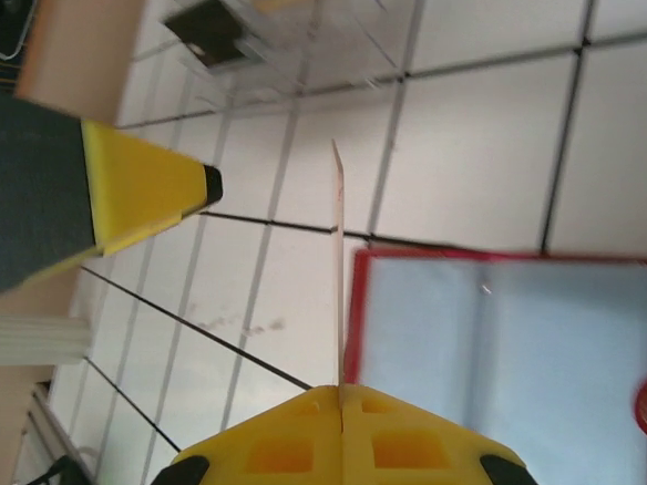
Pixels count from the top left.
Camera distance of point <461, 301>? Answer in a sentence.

Its depth is about 204 mm.

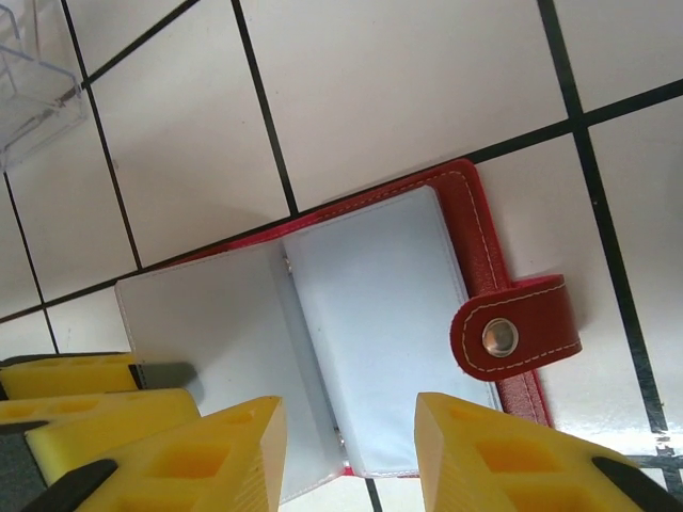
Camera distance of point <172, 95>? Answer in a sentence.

Its depth is about 186 mm.

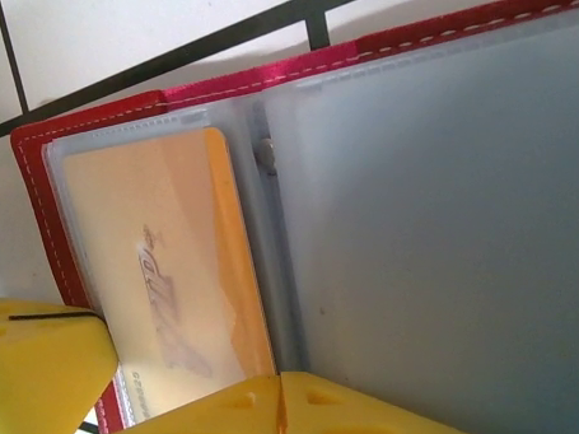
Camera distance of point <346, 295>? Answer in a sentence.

Its depth is about 84 mm.

